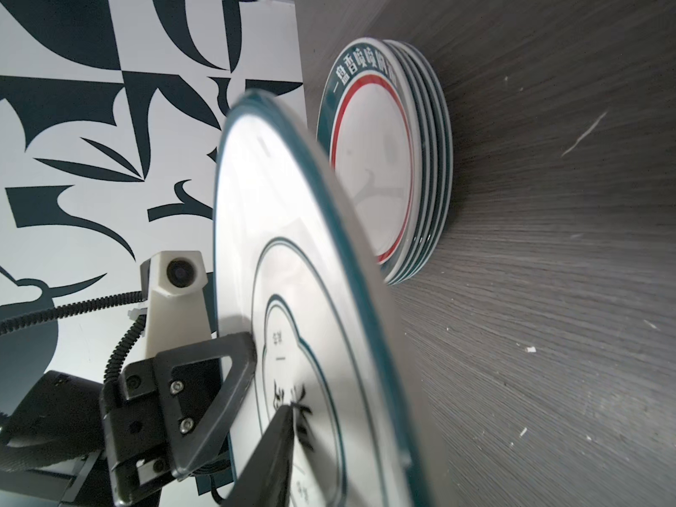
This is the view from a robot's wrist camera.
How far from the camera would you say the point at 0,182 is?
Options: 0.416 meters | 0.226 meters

0.416 meters

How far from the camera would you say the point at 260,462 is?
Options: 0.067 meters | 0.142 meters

0.067 meters

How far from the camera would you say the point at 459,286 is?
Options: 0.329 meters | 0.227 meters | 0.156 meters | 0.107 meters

0.227 meters

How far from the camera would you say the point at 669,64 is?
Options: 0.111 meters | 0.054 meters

0.111 meters

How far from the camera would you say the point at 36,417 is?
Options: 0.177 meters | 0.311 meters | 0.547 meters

0.177 meters

